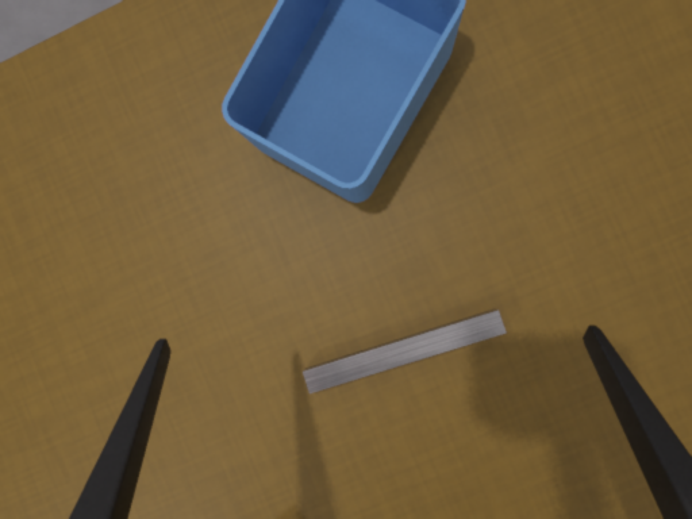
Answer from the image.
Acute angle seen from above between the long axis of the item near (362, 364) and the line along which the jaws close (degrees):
17 deg
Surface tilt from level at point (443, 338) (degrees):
0 deg
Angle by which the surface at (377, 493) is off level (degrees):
0 deg
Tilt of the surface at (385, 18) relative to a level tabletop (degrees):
0 deg
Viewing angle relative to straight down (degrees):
5 deg
